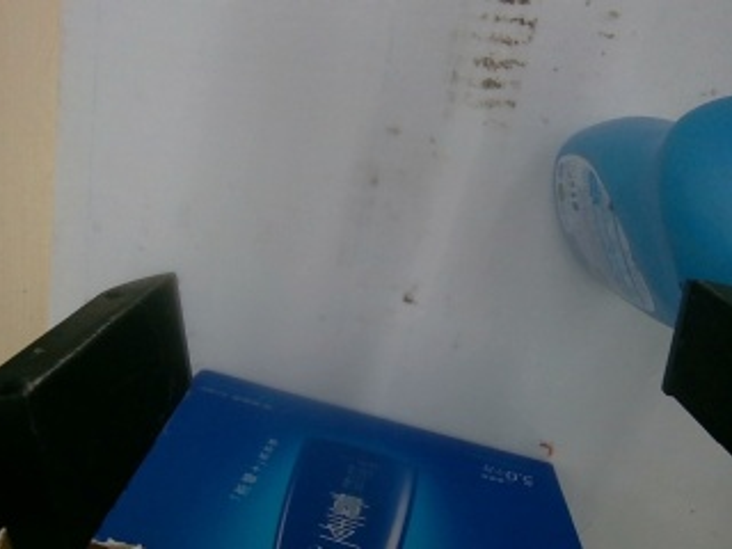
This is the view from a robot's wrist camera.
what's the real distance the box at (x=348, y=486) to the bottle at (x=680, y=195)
0.204 m
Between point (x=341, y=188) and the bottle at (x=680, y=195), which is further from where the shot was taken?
point (x=341, y=188)
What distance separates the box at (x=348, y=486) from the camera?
0.258 m
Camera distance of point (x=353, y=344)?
0.327 m
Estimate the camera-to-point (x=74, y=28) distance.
0.310 m
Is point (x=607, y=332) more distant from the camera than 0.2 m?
yes
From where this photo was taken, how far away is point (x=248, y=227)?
0.321 m
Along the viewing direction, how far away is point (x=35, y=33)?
0.314 m
